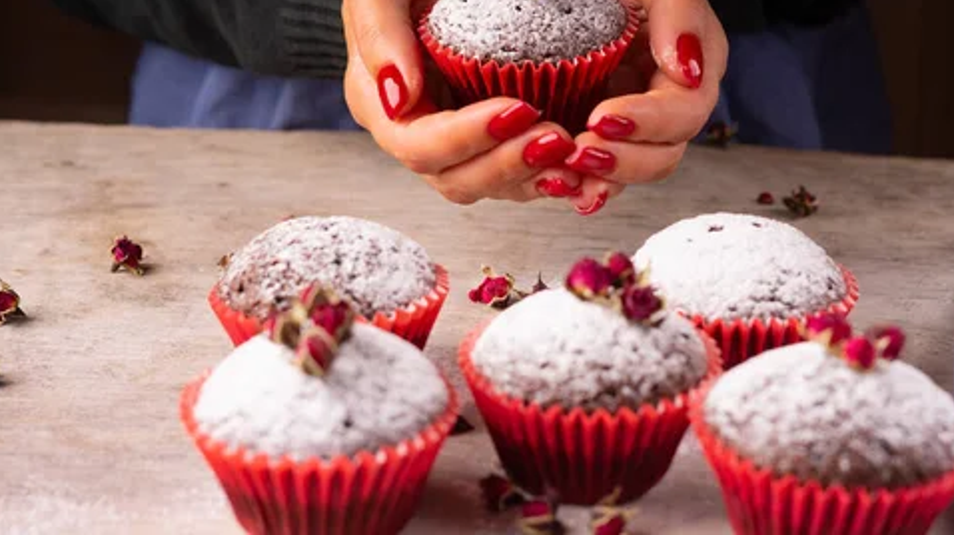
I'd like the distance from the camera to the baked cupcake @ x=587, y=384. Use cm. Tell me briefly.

61.4 centimeters.

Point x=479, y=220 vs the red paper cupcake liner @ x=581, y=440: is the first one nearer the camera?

No

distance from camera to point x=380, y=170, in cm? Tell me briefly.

Roughly 85.6 centimeters.

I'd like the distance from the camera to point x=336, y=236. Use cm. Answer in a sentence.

The camera is 68.7 centimeters from point x=336, y=236.

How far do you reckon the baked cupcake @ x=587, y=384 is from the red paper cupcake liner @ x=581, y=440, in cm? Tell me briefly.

Roughly 1.6 centimeters.

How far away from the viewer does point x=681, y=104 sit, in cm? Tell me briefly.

72.9 centimeters or so.

